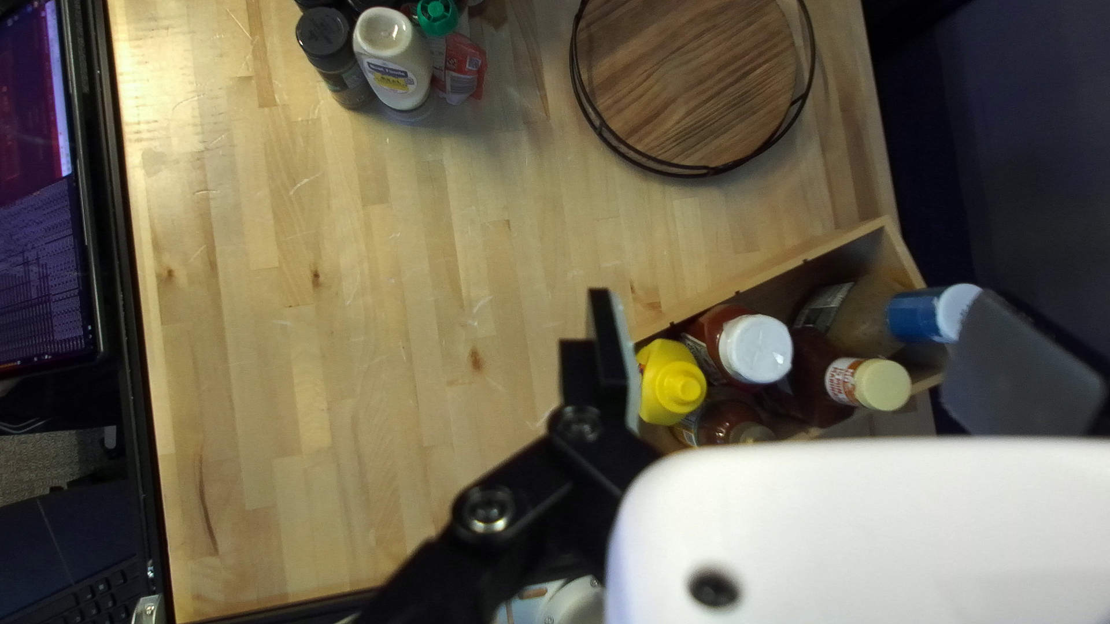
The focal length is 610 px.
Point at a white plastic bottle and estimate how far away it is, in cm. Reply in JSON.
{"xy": [393, 58], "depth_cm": 47.3}
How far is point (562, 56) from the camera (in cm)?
62.0
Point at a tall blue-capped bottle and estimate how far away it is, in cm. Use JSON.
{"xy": [913, 314], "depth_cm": 42.8}
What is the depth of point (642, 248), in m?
0.616
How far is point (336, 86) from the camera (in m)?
0.547
